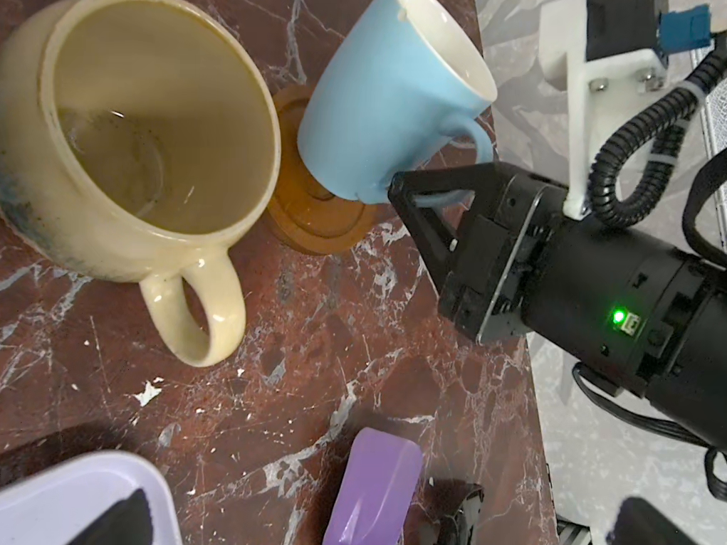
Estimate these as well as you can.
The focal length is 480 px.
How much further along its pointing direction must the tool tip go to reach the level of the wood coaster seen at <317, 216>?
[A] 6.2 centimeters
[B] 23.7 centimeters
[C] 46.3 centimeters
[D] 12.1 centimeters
B

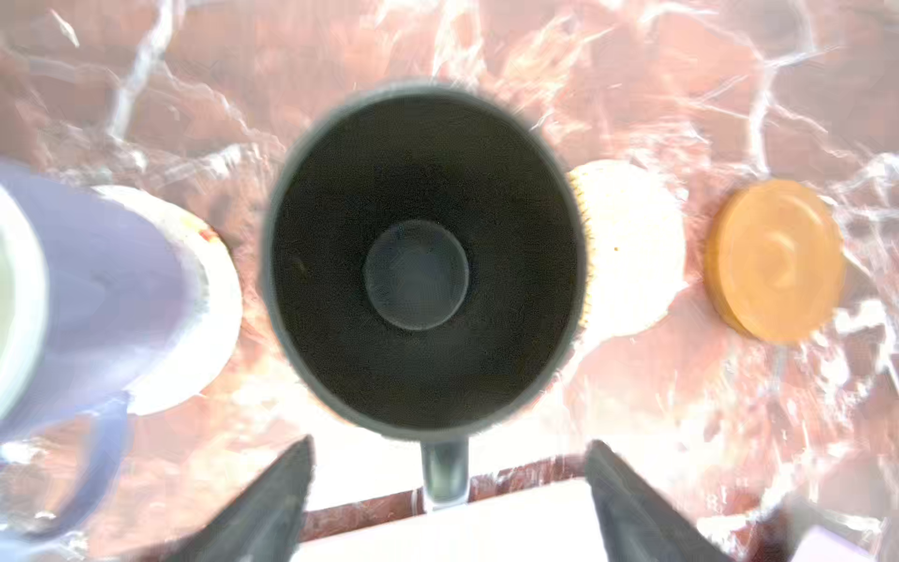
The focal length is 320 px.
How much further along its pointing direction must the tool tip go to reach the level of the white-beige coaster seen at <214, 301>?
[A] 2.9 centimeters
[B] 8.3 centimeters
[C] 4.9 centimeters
B

